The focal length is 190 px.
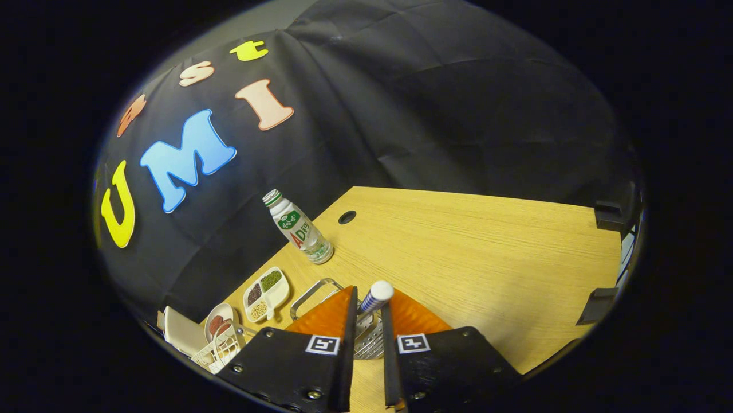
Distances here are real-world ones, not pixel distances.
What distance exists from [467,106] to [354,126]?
0.518m

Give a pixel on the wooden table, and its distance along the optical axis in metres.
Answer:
(487, 258), 0.223 metres

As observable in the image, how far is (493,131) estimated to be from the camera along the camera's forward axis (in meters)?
0.428

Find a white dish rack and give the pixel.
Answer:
[213, 351]

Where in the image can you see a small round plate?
(220, 322)

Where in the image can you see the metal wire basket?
(312,292)

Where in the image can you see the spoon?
(375, 295)

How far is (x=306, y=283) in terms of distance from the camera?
13.48 inches

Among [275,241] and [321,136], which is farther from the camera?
[321,136]

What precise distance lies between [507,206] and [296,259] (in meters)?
0.484

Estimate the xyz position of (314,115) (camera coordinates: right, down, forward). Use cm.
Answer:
(-25.7, -50.8, 70.6)

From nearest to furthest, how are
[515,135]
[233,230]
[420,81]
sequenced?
[515,135] → [420,81] → [233,230]

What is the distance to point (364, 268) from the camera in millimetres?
318

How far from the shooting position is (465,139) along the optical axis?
0.525m

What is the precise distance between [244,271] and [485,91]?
1049 mm

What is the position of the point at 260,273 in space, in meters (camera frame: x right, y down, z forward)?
(-0.323, 0.200, 0.452)

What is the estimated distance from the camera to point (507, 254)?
0.685 feet

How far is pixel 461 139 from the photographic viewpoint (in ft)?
1.756

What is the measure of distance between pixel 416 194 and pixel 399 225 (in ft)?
0.399

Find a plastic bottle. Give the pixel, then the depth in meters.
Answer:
(298, 228), 0.321 meters

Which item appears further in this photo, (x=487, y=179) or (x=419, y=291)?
(x=487, y=179)

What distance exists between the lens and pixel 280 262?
456 mm

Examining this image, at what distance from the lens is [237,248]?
546 mm
